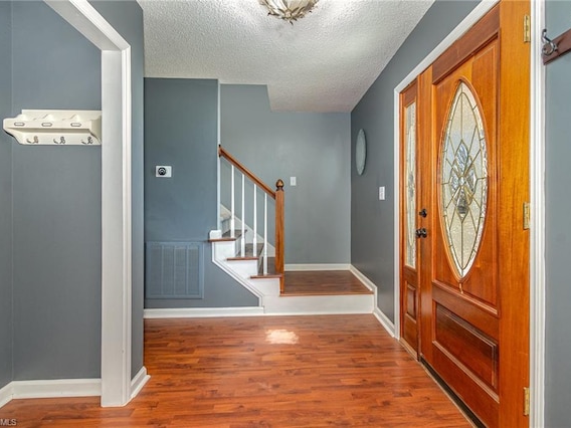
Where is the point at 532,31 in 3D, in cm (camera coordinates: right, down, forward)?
(97, -71, 112)

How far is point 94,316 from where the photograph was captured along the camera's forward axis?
181 centimetres

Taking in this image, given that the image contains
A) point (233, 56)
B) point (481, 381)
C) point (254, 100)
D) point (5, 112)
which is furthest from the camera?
point (254, 100)

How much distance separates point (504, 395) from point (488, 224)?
0.77 meters

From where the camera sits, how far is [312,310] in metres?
3.04

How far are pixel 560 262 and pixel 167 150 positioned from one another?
307cm

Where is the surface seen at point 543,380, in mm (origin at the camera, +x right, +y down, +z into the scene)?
(1006, 648, 1109)

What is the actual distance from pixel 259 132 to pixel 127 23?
8.21 ft

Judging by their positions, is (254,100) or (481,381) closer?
(481,381)

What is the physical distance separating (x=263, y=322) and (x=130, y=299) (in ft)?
4.61

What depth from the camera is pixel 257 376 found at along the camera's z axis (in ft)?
6.38

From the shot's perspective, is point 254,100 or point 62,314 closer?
point 62,314

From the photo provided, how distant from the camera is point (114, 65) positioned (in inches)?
66.4

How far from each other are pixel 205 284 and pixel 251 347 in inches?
36.6

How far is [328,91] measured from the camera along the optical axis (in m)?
3.44

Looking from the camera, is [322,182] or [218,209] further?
[322,182]

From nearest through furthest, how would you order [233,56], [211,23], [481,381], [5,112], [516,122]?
[516,122] → [481,381] → [5,112] → [211,23] → [233,56]

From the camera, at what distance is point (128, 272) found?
5.69 ft

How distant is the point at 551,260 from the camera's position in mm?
1073

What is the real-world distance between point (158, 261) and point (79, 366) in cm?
128

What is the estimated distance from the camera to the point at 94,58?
5.88 ft

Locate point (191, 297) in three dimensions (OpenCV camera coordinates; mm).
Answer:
(-951, 853, 3022)

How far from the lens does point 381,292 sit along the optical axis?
2.85 meters
